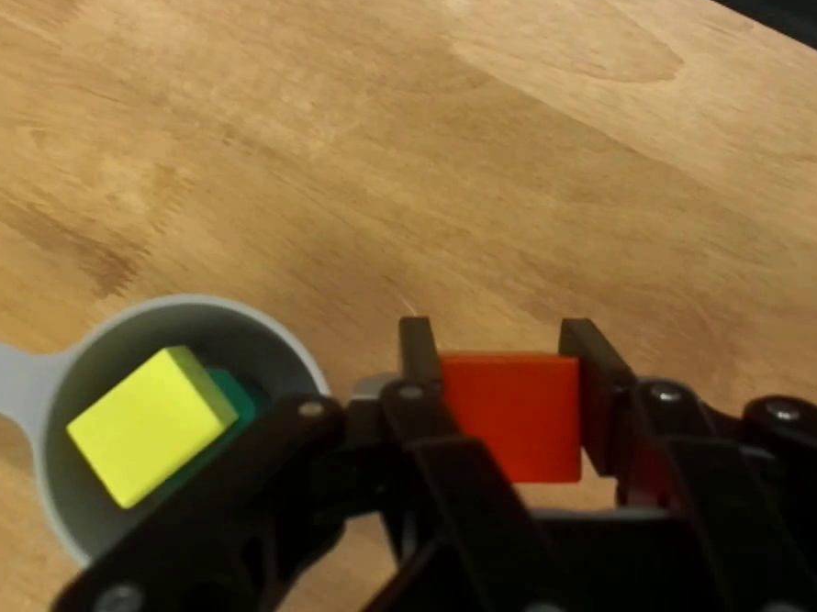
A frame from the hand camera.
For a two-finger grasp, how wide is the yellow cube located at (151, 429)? Around 29 mm.
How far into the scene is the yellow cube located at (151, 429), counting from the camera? Around 187 mm.
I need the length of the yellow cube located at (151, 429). Around 41 mm.
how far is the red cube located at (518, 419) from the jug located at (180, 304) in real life Around 103 mm.
